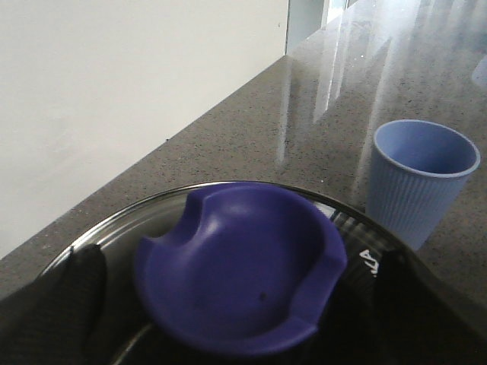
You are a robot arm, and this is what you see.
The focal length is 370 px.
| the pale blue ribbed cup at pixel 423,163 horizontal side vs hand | right |
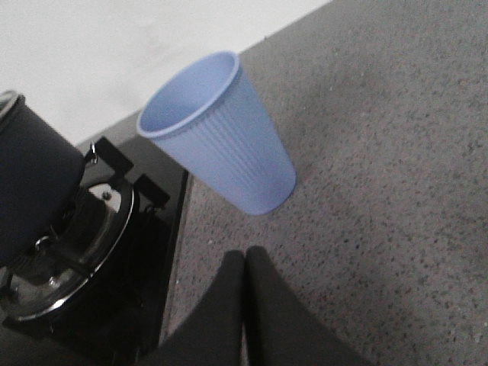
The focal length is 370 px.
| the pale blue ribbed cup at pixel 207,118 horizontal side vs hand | left |
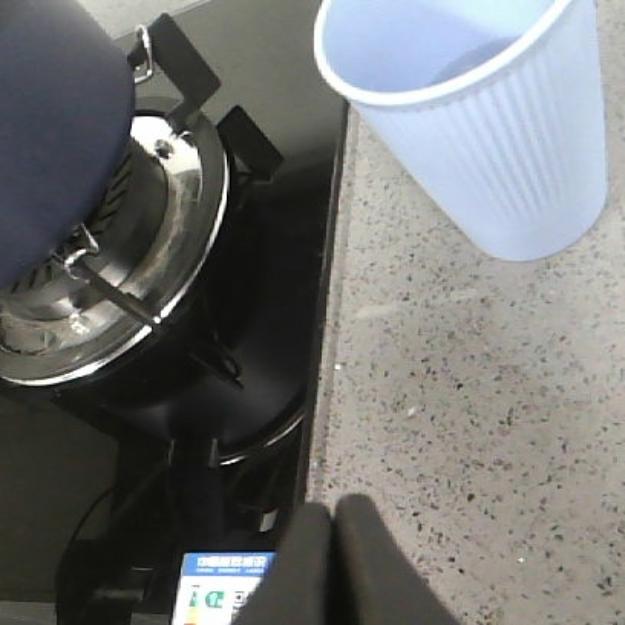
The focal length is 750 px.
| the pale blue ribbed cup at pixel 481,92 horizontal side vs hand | right |
